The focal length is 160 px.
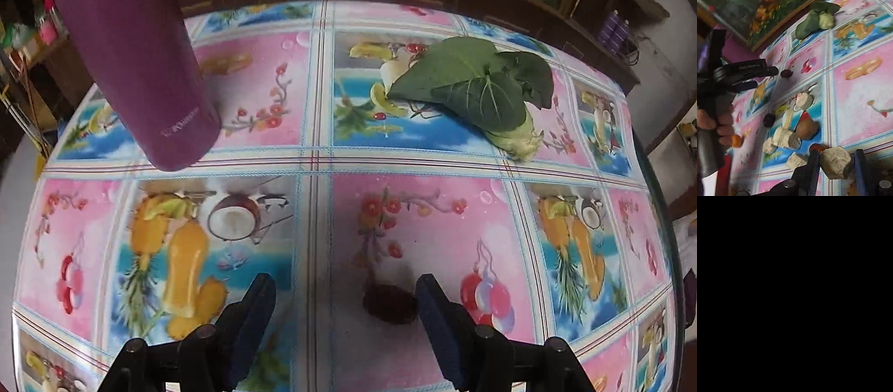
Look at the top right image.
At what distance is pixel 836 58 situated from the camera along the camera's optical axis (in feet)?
0.81

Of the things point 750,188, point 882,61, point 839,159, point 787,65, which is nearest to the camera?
point 839,159

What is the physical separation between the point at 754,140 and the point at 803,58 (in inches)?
7.99

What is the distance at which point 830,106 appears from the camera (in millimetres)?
194

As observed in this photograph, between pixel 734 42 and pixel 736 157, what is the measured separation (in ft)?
1.00

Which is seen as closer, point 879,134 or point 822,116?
point 879,134

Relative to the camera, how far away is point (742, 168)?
0.944ft

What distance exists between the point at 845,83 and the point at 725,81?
16.5 centimetres

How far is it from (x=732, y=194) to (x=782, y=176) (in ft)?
0.58

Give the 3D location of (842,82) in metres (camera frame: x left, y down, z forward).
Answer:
(-0.063, -0.022, 0.203)

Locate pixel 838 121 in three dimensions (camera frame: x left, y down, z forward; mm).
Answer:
(-49, 26, 171)

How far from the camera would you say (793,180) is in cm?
7.8

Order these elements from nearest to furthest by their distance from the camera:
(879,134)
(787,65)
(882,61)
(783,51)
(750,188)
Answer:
(879,134) → (882,61) → (750,188) → (787,65) → (783,51)

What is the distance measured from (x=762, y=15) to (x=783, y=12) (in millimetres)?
186

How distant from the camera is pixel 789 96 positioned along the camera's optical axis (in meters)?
0.29

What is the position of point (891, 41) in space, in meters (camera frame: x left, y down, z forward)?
(-0.126, -0.083, 0.179)

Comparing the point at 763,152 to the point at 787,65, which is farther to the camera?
the point at 787,65

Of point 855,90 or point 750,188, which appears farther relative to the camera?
point 750,188

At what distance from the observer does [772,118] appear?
0.911ft

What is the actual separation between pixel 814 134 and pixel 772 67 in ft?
0.56

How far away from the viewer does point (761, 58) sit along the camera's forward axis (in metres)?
0.62

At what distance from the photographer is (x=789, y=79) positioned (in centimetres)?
33.3

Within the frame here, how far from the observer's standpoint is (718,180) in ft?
0.96
